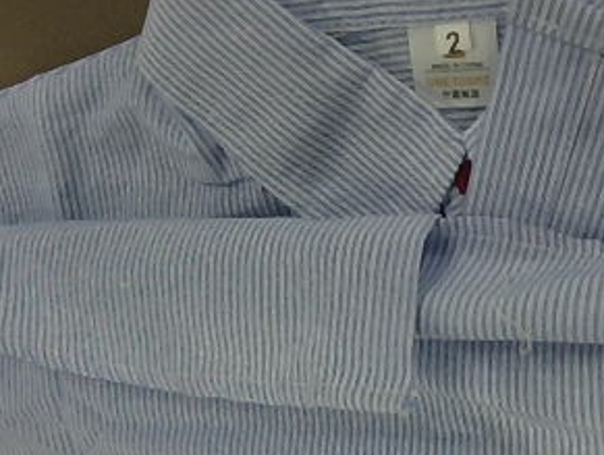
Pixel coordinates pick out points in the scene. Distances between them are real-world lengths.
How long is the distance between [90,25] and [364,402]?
0.464 ft

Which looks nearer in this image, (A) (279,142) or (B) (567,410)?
(B) (567,410)

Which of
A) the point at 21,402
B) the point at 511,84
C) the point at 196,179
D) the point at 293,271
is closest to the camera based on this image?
the point at 511,84

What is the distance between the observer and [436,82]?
258 millimetres

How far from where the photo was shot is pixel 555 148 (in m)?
0.247

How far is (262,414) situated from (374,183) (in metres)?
0.082

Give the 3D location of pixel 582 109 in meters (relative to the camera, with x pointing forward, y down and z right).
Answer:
(0.242, -0.030, 0.072)

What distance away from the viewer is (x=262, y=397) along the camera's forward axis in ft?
0.920

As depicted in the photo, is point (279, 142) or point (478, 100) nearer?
point (478, 100)

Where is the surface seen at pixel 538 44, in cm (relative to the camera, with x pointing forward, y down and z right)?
(24.3, -4.7, 6.0)

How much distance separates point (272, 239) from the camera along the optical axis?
0.896ft

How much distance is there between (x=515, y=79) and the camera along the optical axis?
0.810 feet

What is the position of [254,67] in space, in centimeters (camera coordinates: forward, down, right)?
(27.6, -4.5, -1.3)

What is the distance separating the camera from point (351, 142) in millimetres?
269

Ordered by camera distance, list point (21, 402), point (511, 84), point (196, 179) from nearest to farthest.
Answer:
1. point (511, 84)
2. point (196, 179)
3. point (21, 402)

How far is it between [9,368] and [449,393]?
161 millimetres

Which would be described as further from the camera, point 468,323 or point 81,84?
point 81,84

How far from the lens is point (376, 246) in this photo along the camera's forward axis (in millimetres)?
258

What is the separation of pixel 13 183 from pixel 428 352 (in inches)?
5.90

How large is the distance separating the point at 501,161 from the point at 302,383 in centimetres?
8.4

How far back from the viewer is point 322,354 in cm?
26.9

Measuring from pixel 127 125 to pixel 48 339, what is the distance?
7.1 centimetres

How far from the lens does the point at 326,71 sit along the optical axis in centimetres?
26.8
